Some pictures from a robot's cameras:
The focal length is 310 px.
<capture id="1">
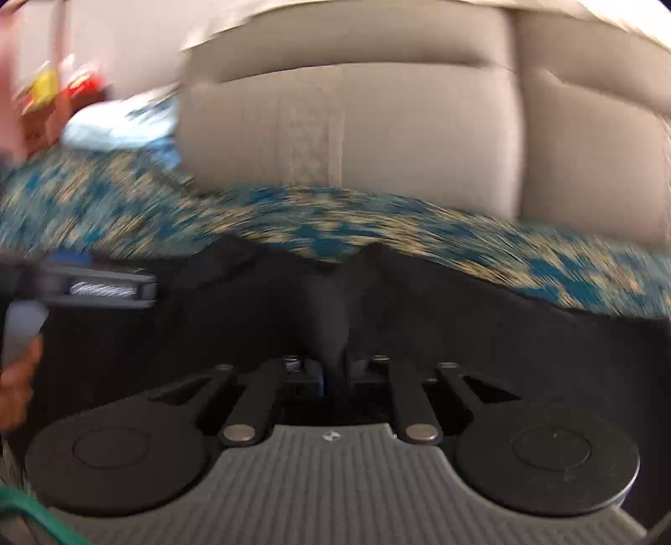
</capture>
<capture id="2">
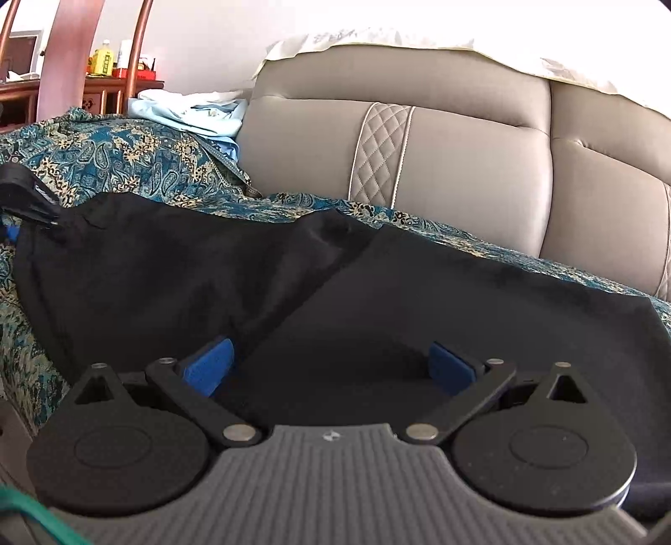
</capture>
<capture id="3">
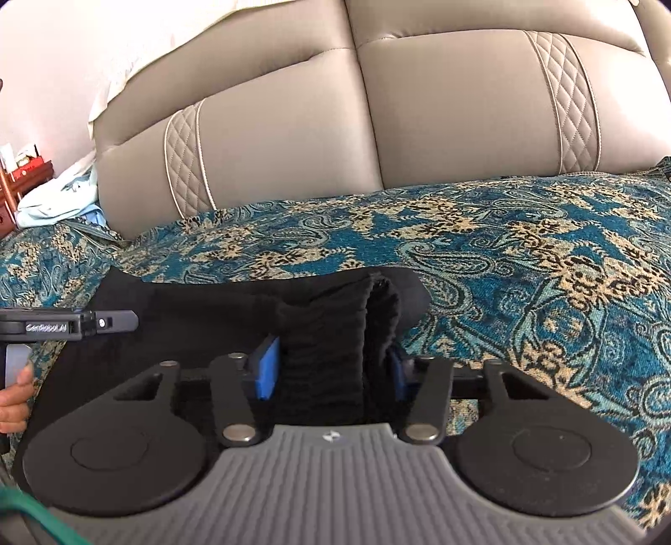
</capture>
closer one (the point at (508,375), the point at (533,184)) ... The point at (508,375)
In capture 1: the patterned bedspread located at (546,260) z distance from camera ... 0.26 meters
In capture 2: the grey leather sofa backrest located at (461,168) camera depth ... 0.50 meters
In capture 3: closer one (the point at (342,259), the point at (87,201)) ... The point at (342,259)
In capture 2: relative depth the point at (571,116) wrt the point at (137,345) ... 0.31 meters
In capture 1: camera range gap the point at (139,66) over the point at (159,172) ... 0.34 meters
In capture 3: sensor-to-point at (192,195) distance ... 0.53 meters
